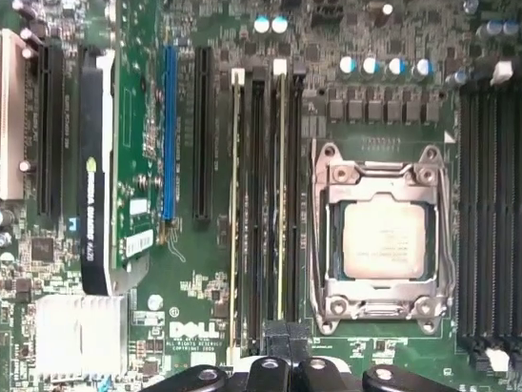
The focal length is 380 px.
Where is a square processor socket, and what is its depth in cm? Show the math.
Position in the image: (383, 233)
Edges: (343, 237), (425, 237)
Apparent size = 425 − 343 = 82 px
Real size ≈ 4.4 cm
Depth = focal length × real size / apparent size = 380 × 4.4 / 82 = 20.4 cm
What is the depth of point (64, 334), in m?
0.19
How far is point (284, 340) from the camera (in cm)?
14.3
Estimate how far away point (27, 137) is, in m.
0.20
